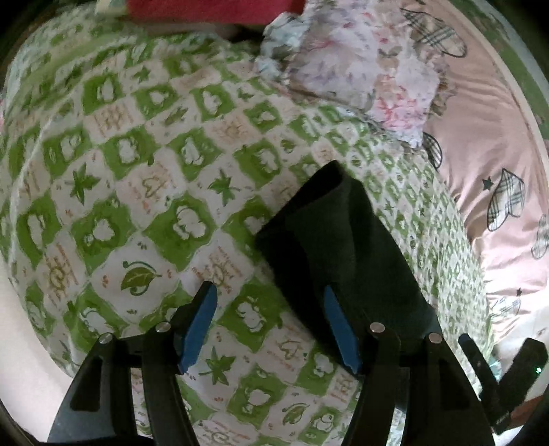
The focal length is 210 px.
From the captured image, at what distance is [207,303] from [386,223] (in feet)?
0.873

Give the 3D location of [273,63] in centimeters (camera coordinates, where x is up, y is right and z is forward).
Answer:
(25.0, 0.4, 24.7)

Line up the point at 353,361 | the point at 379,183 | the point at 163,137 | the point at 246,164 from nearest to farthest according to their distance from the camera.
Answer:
1. the point at 353,361
2. the point at 163,137
3. the point at 246,164
4. the point at 379,183

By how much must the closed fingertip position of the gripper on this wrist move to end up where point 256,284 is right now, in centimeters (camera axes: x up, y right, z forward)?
(-0.7, -1.0, 2.3)

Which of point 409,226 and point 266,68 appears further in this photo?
point 409,226

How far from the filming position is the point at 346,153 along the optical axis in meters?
0.276

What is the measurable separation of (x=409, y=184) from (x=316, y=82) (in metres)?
0.264

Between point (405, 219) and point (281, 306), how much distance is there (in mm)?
278

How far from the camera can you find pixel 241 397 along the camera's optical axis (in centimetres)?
11.7

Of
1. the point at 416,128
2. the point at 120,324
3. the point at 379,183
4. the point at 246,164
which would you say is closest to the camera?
the point at 120,324

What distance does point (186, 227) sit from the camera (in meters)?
0.139

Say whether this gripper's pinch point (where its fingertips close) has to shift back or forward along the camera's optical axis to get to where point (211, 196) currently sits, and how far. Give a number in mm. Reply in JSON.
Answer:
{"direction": "forward", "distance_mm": 26}

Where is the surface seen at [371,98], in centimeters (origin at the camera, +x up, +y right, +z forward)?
(22.4, 17.2, 28.0)

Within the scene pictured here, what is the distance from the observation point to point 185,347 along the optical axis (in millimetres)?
68

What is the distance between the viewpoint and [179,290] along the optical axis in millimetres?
125

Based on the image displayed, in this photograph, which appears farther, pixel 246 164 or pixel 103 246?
pixel 246 164

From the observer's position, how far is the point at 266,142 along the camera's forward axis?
0.664ft

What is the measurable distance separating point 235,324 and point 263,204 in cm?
9.9

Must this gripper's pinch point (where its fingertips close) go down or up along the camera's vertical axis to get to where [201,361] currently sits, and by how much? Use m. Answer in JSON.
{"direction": "down", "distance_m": 0.053}

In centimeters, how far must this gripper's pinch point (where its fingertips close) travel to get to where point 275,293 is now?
3.3

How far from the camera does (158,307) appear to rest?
0.115 m

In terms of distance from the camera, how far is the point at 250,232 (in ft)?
0.540

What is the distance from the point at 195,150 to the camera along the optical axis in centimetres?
15.9

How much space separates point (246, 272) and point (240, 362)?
2.67 inches

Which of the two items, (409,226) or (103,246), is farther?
(409,226)

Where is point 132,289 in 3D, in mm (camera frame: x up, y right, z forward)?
(-38, -87, 110)

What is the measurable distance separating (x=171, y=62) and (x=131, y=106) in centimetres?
9.1
